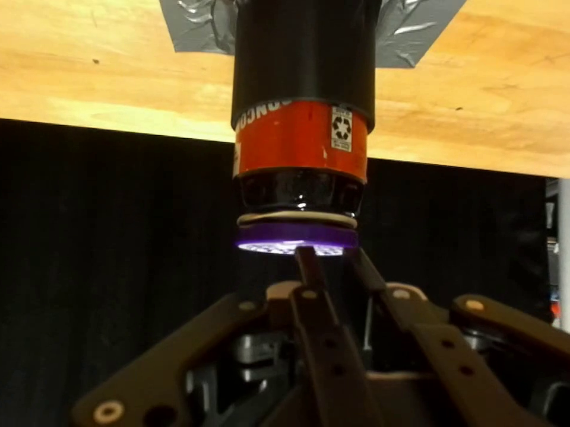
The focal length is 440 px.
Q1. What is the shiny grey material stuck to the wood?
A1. Silver duct tape

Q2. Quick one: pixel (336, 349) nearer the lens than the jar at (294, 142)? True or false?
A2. True.

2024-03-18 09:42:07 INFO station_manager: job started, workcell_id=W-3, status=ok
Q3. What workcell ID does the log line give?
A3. W-3

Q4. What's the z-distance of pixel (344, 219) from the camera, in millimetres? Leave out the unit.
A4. 216

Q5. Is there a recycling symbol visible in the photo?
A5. Yes, there is.

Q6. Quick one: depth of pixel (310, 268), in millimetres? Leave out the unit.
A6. 146

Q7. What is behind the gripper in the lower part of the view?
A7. There is a dark, black background behind the gripper.

